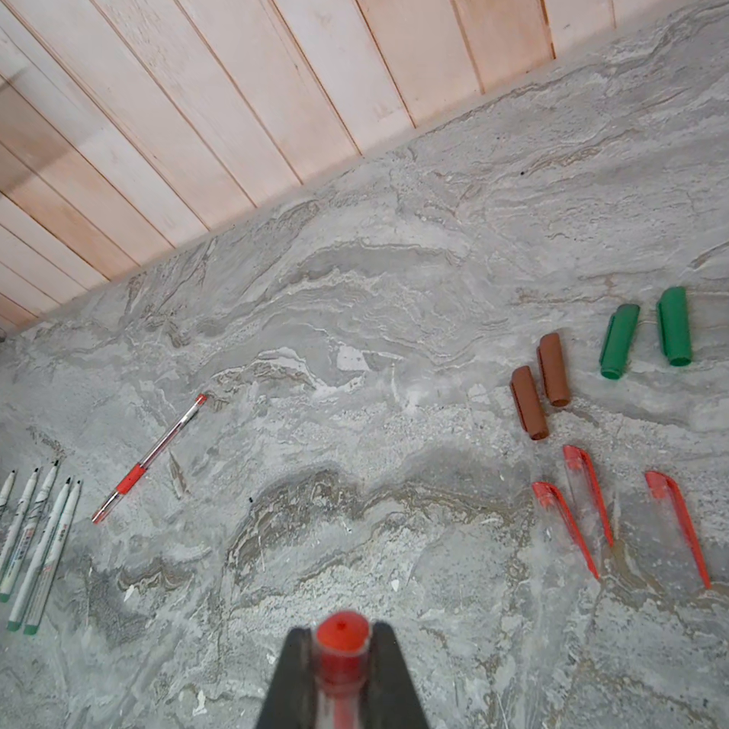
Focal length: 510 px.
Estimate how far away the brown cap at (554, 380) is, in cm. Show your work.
Real span ≈ 4.3 cm
Endpoints: (546, 335), (560, 407)
Span in pixels = sqrt((560 - 546)^2 + (407 - 335)^2) = 73 px
Depth = focal length * real span / span in pixels = 510 * 4.3 / 73 = 30.0 cm
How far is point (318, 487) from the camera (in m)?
0.36
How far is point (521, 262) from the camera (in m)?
0.36
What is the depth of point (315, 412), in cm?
39.8
